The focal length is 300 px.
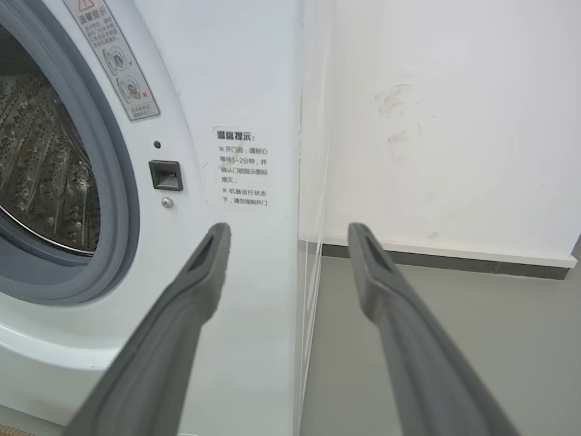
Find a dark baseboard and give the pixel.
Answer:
[443,263]

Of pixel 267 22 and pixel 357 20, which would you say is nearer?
pixel 267 22

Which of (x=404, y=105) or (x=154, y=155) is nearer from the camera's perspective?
(x=154, y=155)

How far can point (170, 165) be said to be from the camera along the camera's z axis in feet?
0.691

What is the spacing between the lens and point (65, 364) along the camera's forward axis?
0.348 metres

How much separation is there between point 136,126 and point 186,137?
3.7 cm

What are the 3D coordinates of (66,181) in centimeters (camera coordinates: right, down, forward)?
(-45.4, -7.3, 57.9)

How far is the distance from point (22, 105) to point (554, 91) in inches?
42.71

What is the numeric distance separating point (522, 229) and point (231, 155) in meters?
0.878

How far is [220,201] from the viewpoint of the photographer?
7.67 inches

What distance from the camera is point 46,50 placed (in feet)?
0.604

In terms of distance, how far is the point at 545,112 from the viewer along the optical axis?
64.8 centimetres

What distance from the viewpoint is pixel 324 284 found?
2.698 feet

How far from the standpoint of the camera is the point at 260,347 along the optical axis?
0.263 m

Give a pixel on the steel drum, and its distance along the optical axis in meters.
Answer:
(19, 151), 0.519 meters

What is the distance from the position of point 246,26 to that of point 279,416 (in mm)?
355

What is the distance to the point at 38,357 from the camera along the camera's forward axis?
35.5 cm

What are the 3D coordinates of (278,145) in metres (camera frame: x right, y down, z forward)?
(-0.007, -0.042, 0.172)

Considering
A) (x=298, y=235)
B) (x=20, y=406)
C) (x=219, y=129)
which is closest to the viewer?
(x=219, y=129)
